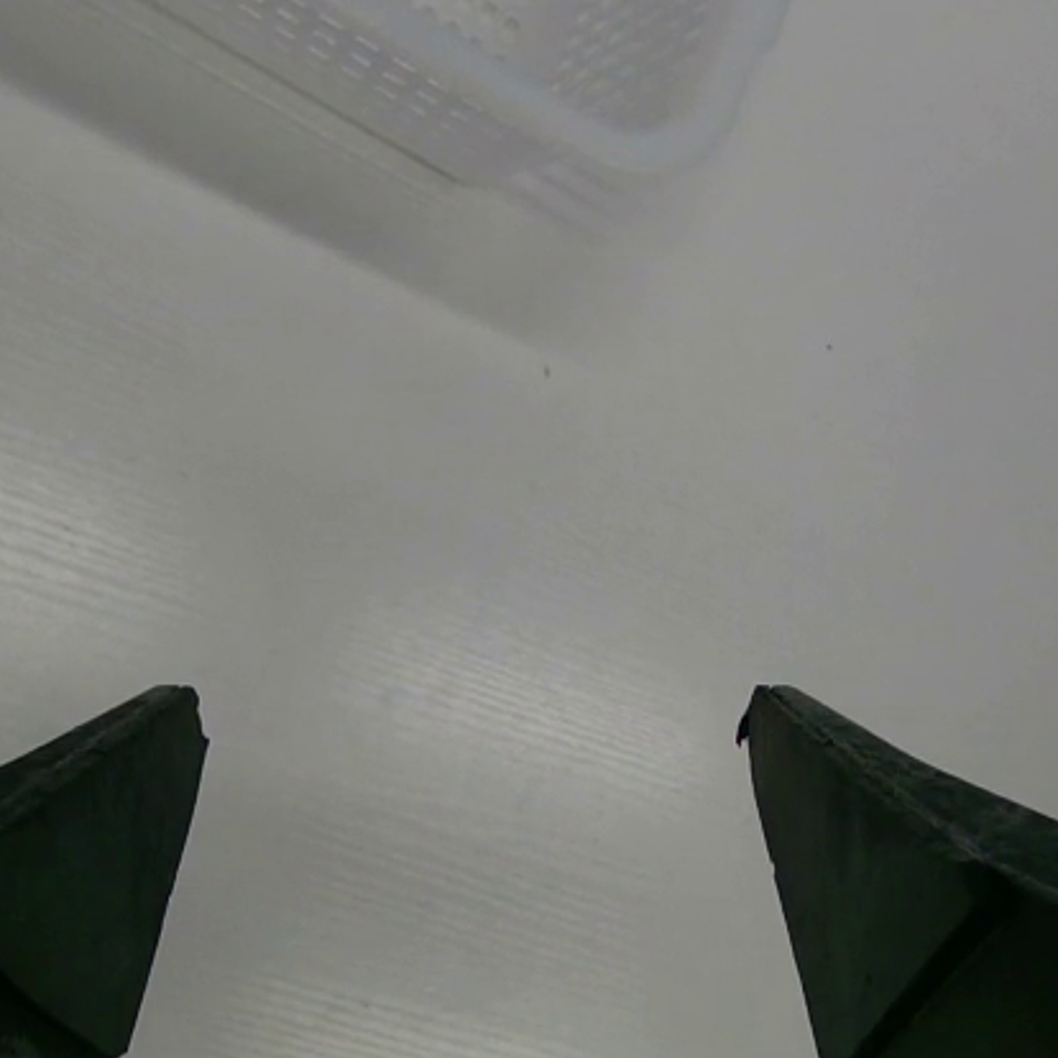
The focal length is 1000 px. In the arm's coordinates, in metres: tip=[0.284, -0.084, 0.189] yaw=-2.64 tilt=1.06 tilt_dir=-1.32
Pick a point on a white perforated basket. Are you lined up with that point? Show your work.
White perforated basket: pixel (497, 72)
Where the gripper would land, going straight down: (260, 710)
Gap right in the picture ≈ 0.033 m
Gap up in the picture ≈ 0.154 m
Picture right, in the arm's axes = (cos(yaw), sin(yaw)) = (cos(-2.64), sin(-2.64)) = (-0.877, -0.481)
Picture up, in the arm's axes = (-sin(yaw), cos(yaw)) = (0.481, -0.877)
Move = gap right · picture right + gap up · picture up = 0.033 · (-0.877, -0.481) + 0.154 · (0.481, -0.877) = (0.045, -0.151) m
New position = tip + move = (0.284, -0.084) + (0.045, -0.151) = (0.329, -0.235) m
Distance to move = √(0.045² + (-0.151)²) = 0.158 m
Lined up (within 0.02 m)? 0.158 ≥ 0.02, so no
